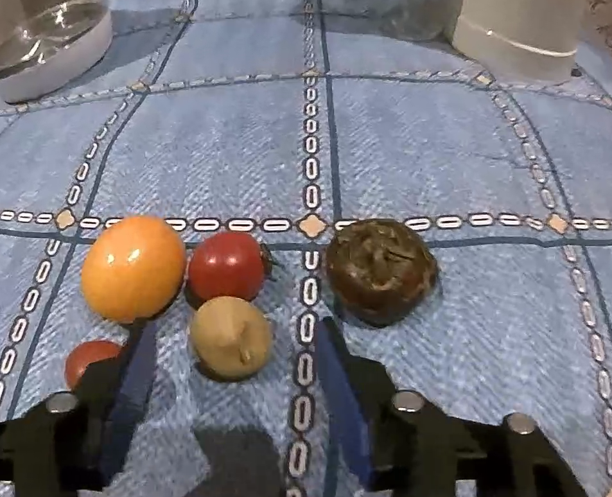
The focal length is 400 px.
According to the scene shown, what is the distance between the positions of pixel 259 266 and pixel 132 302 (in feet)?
0.16

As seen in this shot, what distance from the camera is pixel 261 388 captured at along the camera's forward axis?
5.23 inches

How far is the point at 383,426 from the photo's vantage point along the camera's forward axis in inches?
2.98

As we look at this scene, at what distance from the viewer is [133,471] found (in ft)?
0.37

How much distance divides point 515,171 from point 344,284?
122 millimetres

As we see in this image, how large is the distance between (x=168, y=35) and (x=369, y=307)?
0.31 metres

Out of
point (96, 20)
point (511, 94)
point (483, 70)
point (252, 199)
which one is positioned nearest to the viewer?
point (252, 199)

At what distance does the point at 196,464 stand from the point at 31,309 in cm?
10.6

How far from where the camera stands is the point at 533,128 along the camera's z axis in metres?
0.21

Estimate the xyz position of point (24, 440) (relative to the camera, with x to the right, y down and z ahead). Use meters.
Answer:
(-0.052, 0.039, 0.055)

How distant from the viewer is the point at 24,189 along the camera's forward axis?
0.633 ft

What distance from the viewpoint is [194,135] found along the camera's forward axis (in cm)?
21.1

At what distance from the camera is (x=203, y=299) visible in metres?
0.14

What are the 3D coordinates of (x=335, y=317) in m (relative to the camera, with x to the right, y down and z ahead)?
(0.012, 0.026, 0.149)

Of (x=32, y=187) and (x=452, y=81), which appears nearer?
(x=32, y=187)

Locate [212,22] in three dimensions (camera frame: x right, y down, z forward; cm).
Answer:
(-7.9, -21.0, 31.6)

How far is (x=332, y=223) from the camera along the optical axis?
0.17m

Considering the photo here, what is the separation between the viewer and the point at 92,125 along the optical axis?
227 millimetres

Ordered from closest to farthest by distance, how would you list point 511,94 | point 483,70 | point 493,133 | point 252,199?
1. point 252,199
2. point 493,133
3. point 511,94
4. point 483,70

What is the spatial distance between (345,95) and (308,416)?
0.18 meters

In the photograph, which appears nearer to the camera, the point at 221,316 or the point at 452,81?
the point at 221,316

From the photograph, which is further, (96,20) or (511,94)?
(96,20)

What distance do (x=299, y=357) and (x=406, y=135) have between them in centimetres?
13.2
